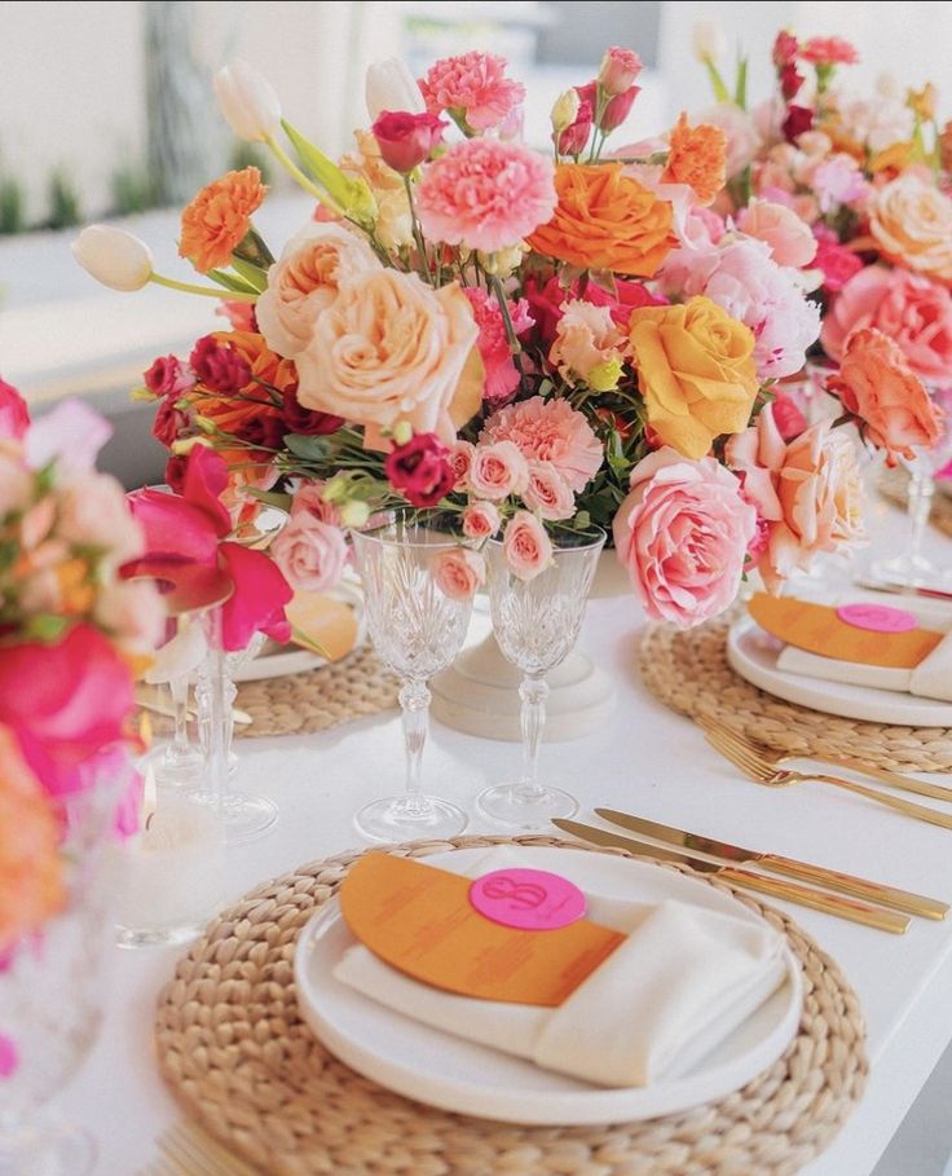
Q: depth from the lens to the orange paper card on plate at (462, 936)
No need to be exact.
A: 49 in
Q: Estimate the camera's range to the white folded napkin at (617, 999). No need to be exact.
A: 46 in
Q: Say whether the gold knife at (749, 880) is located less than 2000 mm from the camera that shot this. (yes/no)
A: Yes
